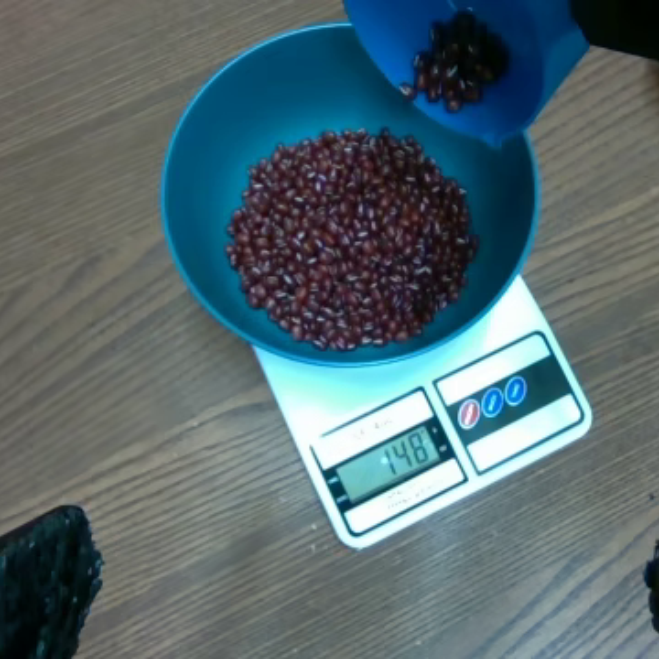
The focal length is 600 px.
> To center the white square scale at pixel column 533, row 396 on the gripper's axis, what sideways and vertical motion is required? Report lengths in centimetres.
You'd move 8.1 cm right and 10.4 cm down.
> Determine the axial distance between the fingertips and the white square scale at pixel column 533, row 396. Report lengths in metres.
The white square scale at pixel column 533, row 396: 0.207 m.
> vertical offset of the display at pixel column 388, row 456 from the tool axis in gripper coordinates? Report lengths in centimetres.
Shift 12.8 cm down.
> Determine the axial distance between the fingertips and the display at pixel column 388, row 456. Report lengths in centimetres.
Something like 18.5 cm.
